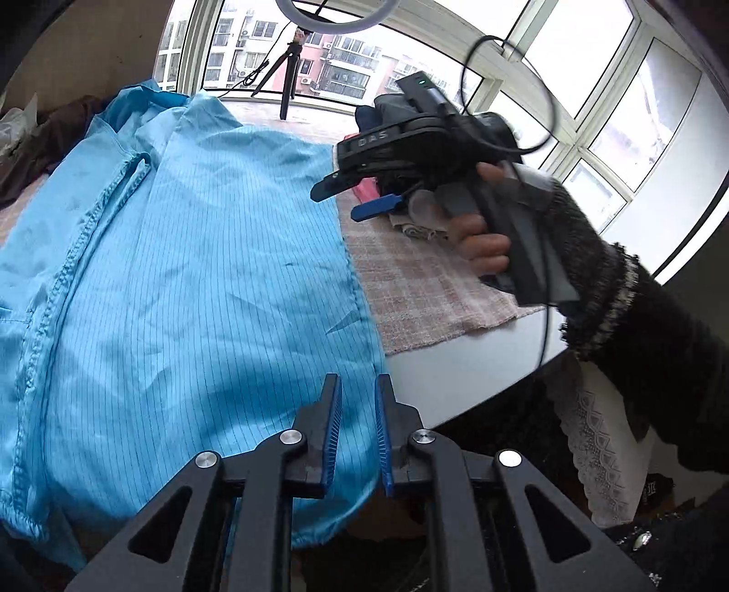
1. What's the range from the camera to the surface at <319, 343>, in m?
0.197
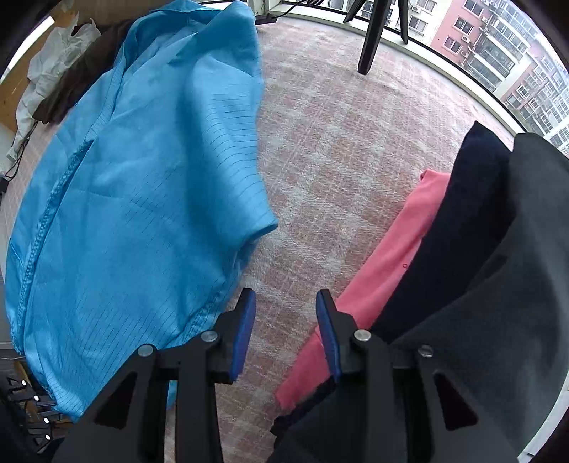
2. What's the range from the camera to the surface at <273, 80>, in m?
0.193
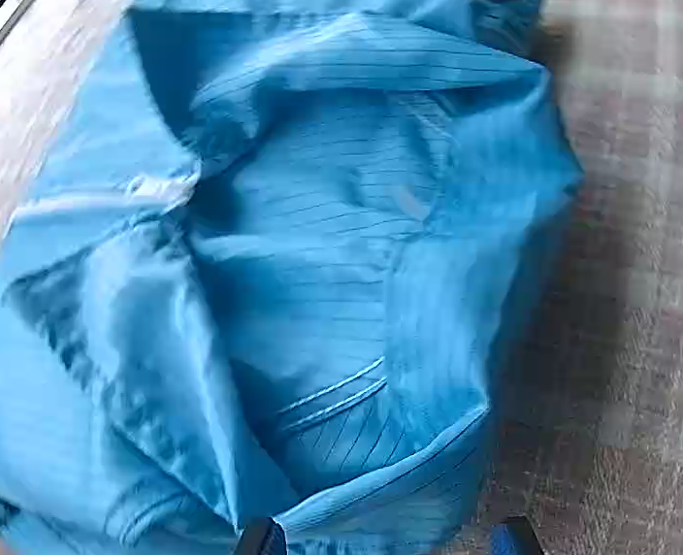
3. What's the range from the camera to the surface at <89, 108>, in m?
0.274
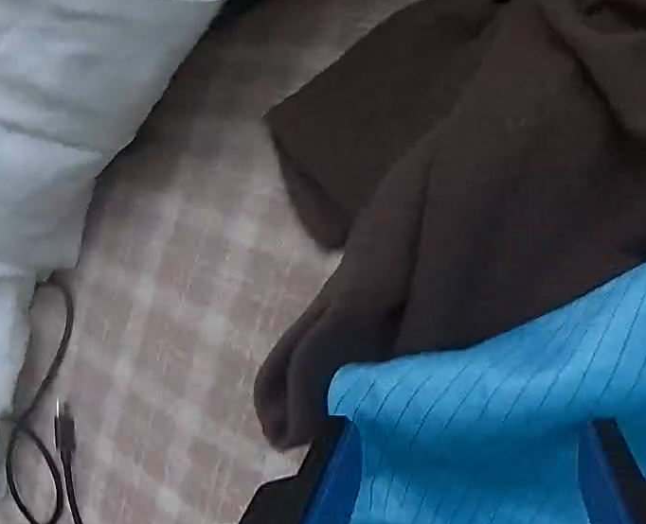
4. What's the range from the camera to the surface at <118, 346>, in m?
0.245
